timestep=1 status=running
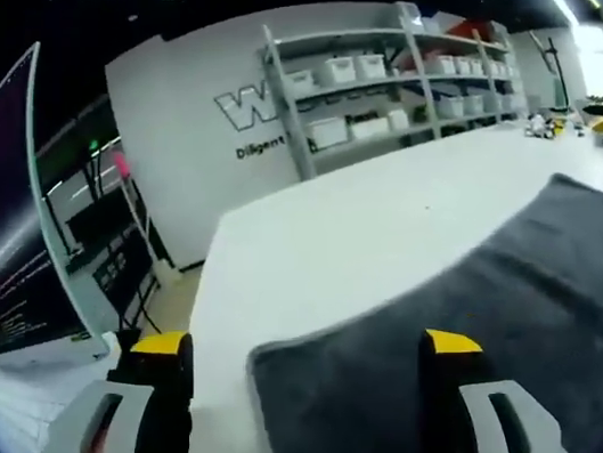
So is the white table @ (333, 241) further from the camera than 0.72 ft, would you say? yes
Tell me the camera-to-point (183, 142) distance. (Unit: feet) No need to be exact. 8 ft
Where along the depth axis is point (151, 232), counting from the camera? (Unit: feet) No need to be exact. 8 ft
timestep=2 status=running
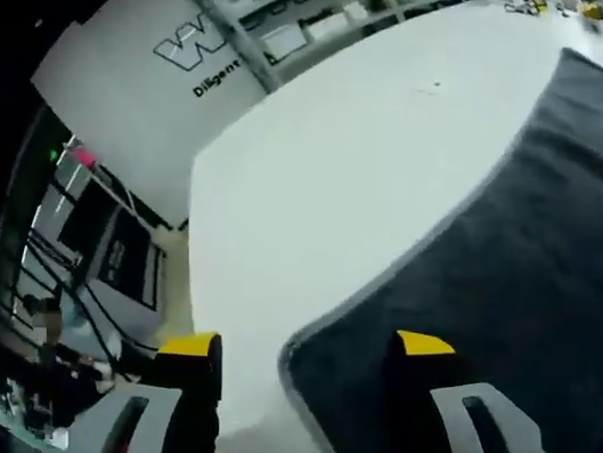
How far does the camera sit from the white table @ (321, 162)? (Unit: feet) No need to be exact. 1 ft
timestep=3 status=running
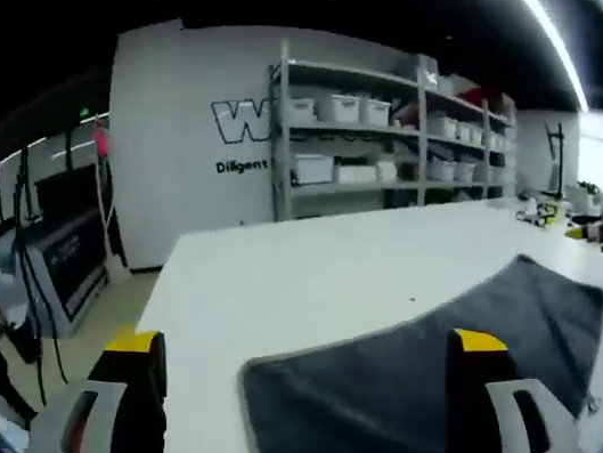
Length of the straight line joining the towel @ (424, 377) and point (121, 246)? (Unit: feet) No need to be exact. 10 ft
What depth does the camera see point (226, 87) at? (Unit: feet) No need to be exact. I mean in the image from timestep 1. 8 ft
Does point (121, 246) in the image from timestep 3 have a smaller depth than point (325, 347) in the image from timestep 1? no
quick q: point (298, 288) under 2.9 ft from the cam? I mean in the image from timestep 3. yes
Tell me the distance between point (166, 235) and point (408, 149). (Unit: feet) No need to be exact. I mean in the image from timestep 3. 11 ft
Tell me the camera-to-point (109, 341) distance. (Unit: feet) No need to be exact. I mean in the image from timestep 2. 4 ft
